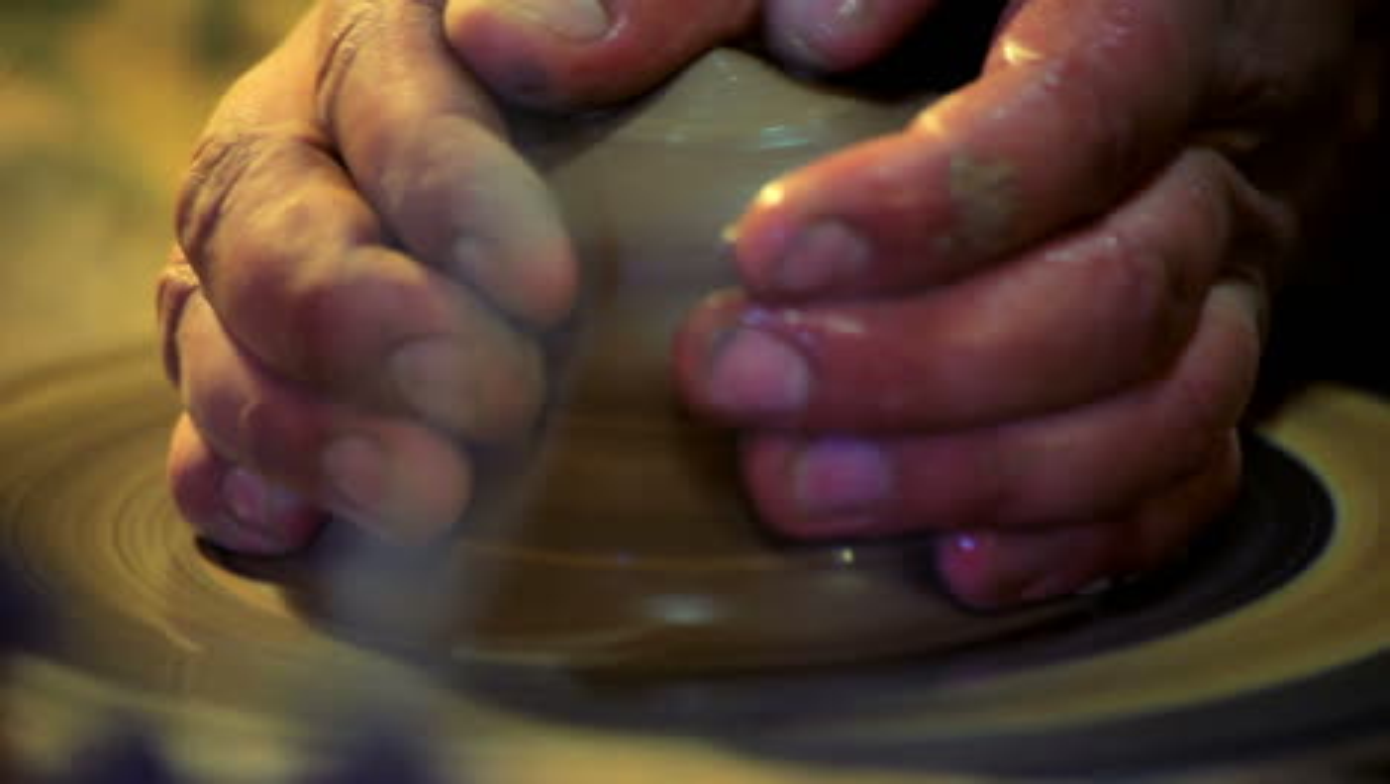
the clay vessel physical width ... 0.11 m.
distance from camera to the clay vessel ... 0.38 m.
